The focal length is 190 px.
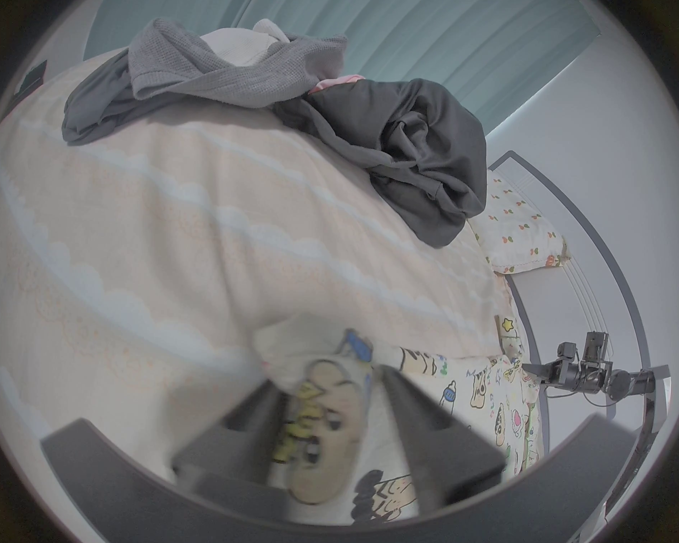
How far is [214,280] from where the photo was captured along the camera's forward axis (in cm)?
7.7

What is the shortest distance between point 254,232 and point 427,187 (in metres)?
0.189

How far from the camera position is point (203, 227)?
0.086m

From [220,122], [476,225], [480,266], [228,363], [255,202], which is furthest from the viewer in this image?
[476,225]

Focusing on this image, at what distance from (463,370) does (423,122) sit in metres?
0.249

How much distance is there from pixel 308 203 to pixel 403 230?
5.12 inches

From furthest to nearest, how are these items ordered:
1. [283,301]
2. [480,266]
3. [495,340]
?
[480,266] > [495,340] > [283,301]

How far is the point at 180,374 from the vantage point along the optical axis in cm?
5.1

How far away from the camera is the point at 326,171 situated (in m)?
0.193

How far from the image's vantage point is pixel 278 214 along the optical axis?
0.121m

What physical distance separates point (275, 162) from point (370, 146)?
0.106m

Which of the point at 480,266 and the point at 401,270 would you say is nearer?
the point at 401,270

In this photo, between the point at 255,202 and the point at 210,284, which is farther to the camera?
the point at 255,202

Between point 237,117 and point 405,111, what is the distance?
187mm

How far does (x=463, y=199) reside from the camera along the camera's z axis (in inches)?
6.89

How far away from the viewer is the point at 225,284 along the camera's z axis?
8.0cm

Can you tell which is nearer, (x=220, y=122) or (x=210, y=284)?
(x=210, y=284)

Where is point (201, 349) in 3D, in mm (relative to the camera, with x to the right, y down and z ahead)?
(-56, 32, 61)

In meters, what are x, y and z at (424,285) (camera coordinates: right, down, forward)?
(0.087, 0.014, 0.180)

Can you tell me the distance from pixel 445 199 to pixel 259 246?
195 millimetres

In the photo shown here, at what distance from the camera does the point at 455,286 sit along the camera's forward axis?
0.734 ft

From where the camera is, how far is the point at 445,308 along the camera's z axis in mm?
178

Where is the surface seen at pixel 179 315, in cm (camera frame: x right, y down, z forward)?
(-6.7, 1.8, 6.1)
